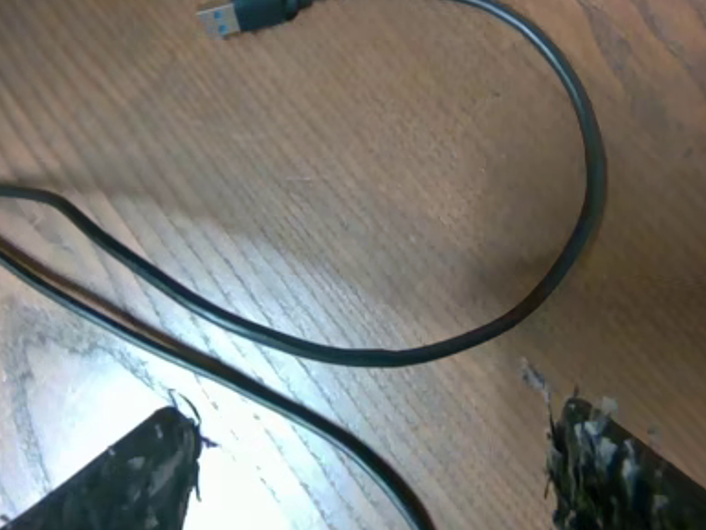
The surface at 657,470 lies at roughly 7.0 cm from the camera.
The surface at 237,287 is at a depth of 21.6 cm.
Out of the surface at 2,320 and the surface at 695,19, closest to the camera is the surface at 695,19.
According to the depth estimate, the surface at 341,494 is 20.8 cm from the camera.
